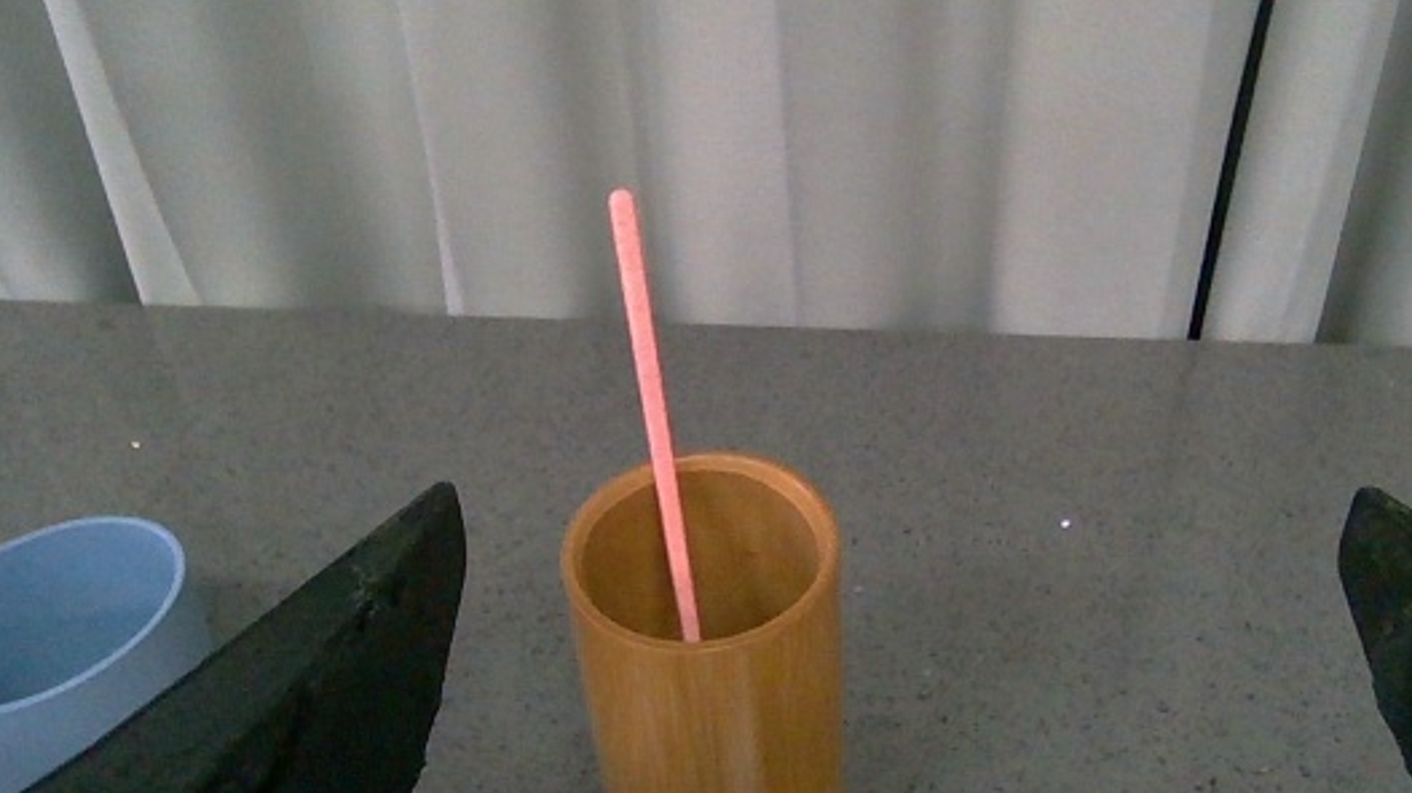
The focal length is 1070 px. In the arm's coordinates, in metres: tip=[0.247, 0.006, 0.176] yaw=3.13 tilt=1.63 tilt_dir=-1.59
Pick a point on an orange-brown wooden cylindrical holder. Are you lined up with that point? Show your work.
Orange-brown wooden cylindrical holder: pixel (719, 730)
Going straight down, the gripper lands: below the picture
Error right in the picture ≈ -0.032 m
Error up in the picture ≈ 0.126 m
Picture right, in the arm's axes = (cos(yaw), sin(yaw)) = (cos(3.13), sin(3.13)) = (-1.000, 0.012)
Picture up, in the arm's axes = (-sin(yaw), cos(yaw)) = (-0.012, -1.000)
Move = error right × picture right + error up × picture up = -0.032 × (-1.000, 0.012) + 0.126 × (-0.012, -1.000) = (0.030, -0.126) m
Goal = tip + move = (0.247, 0.006) + (0.030, -0.126) = (0.277, -0.120) m
Distance to move = √(0.030² + (-0.126)²) = 0.130 m
Lined up (within 0.02 m)? 0.130 ≥ 0.02, so no
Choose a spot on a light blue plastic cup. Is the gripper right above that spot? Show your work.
Light blue plastic cup: pixel (71, 625)
Going straight down, the gripper lands: below the picture
Error right in the picture ≈ -0.263 m
Error up in the picture ≈ 0.194 m
Picture right, in the arm's axes = (cos(yaw), sin(yaw)) = (cos(3.13), sin(3.13)) = (-1.000, 0.012)
Picture up, in the arm's axes = (-sin(yaw), cos(yaw)) = (-0.012, -1.000)
Move = error right × picture right + error up × picture up = -0.263 × (-1.000, 0.012) + 0.194 × (-0.012, -1.000) = (0.261, -0.197) m
Goal = tip + move = (0.247, 0.006) + (0.261, -0.197) = (0.508, -0.191) m
Distance to move = √(0.261² + (-0.197)²) = 0.327 m
Lined up (within 0.02 m)? 0.327 ≥ 0.02, so no
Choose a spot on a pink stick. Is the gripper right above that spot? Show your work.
Pink stick: pixel (628, 247)
Going straight down, the gripper lands: below the picture
Error right in the picture ≈ -0.055 m
Error up in the picture ≈ 0.192 m
Picture right, in the arm's axes = (cos(yaw), sin(yaw)) = (cos(3.13), sin(3.13)) = (-1.000, 0.012)
Picture up, in the arm's axes = (-sin(yaw), cos(yaw)) = (-0.012, -1.000)
Move = error right × picture right + error up × picture up = -0.055 × (-1.000, 0.012) + 0.192 × (-0.012, -1.000) = (0.053, -0.193) m
Goal = tip + move = (0.247, 0.006) + (0.053, -0.193) = (0.300, -0.187) m
Distance to move = √(0.053² + (-0.193)²) = 0.200 m
Lined up (within 0.02 m)? 0.200 ≥ 0.02, so no
